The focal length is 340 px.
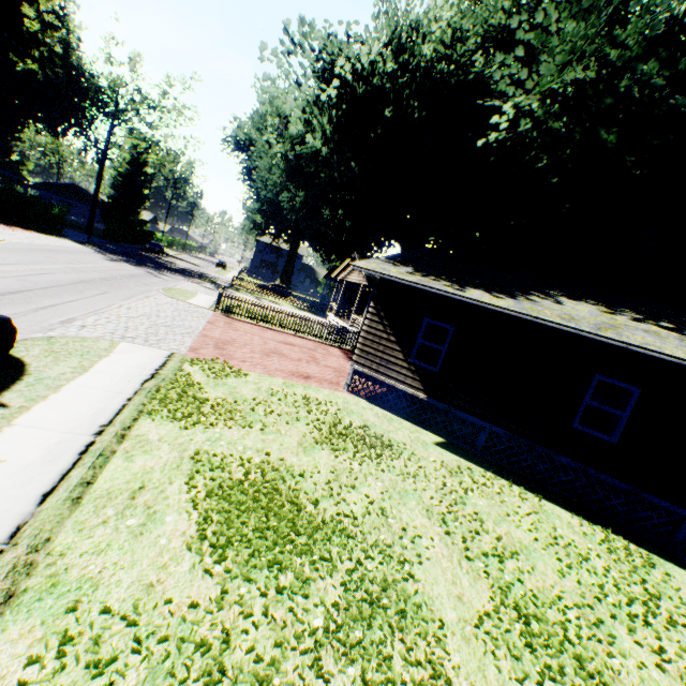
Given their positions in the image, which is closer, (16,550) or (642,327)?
(16,550)

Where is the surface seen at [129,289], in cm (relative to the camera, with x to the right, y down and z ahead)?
(-1141, -283, 1830)

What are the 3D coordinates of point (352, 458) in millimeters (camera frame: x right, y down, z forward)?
(206, 2609, 7766)

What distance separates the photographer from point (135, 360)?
29.7 feet

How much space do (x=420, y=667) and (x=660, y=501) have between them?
28.6 ft

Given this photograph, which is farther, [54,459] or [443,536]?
[443,536]

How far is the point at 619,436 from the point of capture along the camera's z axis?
29.9 feet

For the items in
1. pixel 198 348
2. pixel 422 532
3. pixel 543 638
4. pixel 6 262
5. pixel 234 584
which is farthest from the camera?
pixel 6 262

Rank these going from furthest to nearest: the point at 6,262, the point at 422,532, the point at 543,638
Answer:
the point at 6,262 → the point at 422,532 → the point at 543,638

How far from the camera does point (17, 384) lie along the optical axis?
20.5 feet

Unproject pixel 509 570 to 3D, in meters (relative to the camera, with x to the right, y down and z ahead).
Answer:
(2.81, 3.84, 5.78)

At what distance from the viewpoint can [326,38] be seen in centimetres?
1534

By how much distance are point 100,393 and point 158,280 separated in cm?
2112

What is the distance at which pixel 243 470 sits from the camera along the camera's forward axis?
6102 millimetres

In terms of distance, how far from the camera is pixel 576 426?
31.4 feet

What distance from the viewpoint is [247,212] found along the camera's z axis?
2254 inches

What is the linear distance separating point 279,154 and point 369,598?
21613mm

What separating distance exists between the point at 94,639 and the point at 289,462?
403cm

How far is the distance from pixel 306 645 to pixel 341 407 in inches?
298

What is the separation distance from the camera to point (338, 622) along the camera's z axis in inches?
151

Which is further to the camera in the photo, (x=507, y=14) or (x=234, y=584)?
(x=507, y=14)

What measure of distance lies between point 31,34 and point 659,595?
77.6m

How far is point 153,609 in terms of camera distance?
11.1 ft
